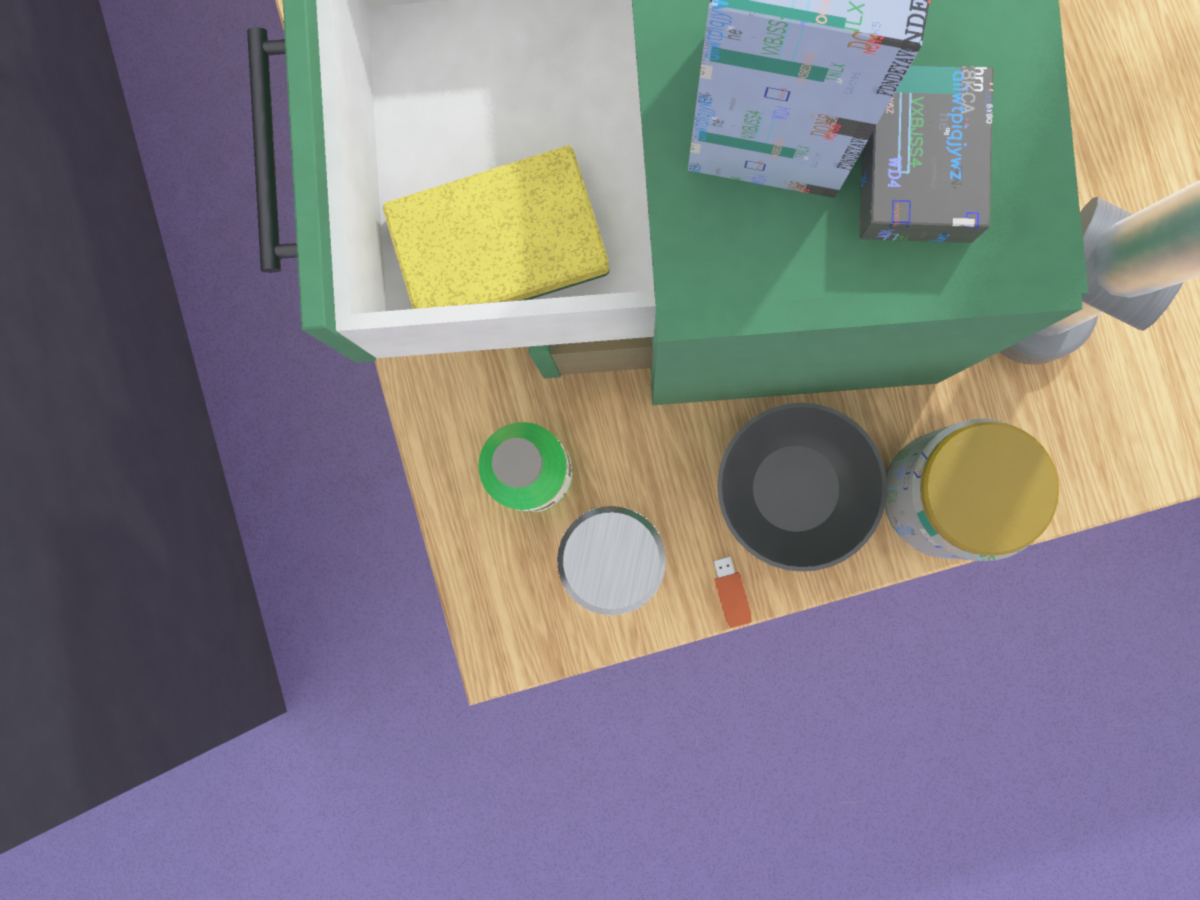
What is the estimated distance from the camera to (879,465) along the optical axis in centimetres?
86.5

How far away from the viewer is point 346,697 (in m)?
1.640

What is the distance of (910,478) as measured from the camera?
0.807 meters

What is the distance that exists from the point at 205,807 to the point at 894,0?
1.476m

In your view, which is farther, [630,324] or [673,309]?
[630,324]

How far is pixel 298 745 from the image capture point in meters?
1.638

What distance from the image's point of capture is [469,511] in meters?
0.909

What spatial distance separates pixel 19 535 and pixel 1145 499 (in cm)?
87.2

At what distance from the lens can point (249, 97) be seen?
5.565ft

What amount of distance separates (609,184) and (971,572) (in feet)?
3.375

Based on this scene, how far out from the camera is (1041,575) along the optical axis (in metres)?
1.623

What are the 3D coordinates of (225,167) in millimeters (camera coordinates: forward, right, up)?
(1691, -488, 368)

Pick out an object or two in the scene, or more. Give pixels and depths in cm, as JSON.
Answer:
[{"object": "jar", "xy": [972, 491], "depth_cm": 77.9}, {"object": "bowl", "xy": [802, 487], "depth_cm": 89.9}]

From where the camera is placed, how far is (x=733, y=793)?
63.67 inches

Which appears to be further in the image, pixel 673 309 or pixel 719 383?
pixel 719 383

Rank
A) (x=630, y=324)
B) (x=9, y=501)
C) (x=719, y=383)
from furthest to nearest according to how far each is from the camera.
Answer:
(x=9, y=501) → (x=719, y=383) → (x=630, y=324)

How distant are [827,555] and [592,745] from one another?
82.7 centimetres

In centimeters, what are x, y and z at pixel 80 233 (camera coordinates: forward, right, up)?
(140.1, -56.1, 23.4)
